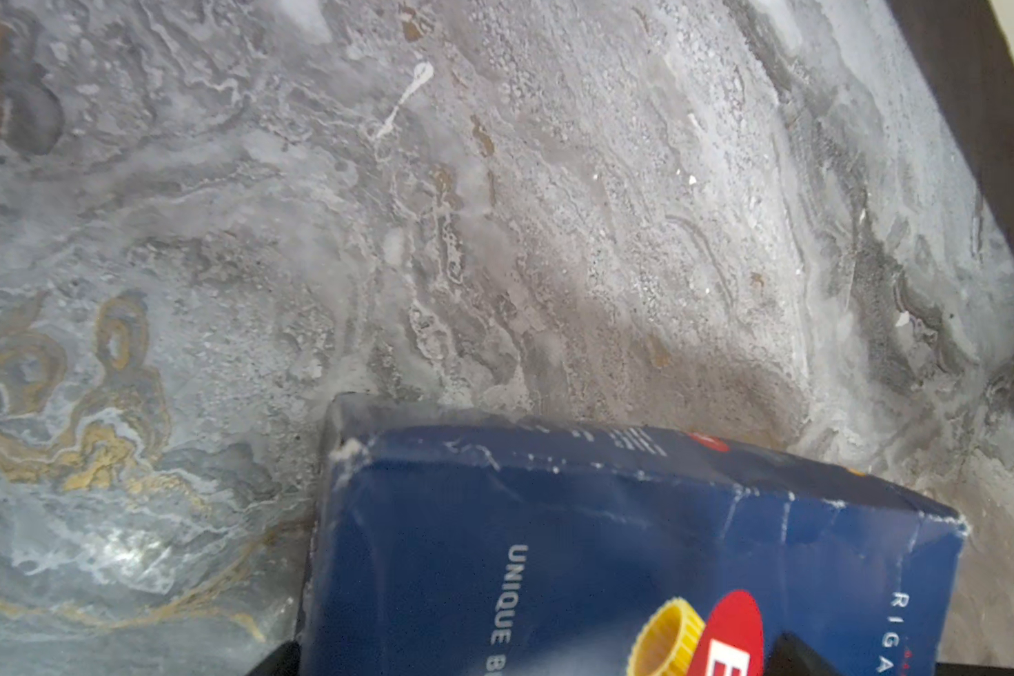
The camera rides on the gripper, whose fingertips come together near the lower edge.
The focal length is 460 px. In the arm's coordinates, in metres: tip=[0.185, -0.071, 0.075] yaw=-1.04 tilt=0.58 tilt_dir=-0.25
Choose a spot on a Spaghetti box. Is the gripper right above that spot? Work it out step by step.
Spaghetti box: pixel (558, 584)
Where the gripper would land: (533, 670)
Offset right in the image ≈ 0.003 m
Offset up in the image ≈ 0.017 m
Image right, in the arm's axes = (cos(yaw), sin(yaw)) = (cos(-1.04), sin(-1.04)) = (0.506, -0.862)
Image up, in the arm's axes = (-sin(yaw), cos(yaw)) = (0.862, 0.506)
Move = offset right · image right + offset up · image up = 0.003 · (0.506, -0.862) + 0.017 · (0.862, 0.506) = (0.016, 0.006) m
Goal = tip + move = (0.185, -0.071) + (0.016, 0.006) = (0.201, -0.065) m
Distance to move = √(0.016² + 0.006²) = 0.017 m
Lined up (within 0.02 m)? 0.017 < 0.02, so yes
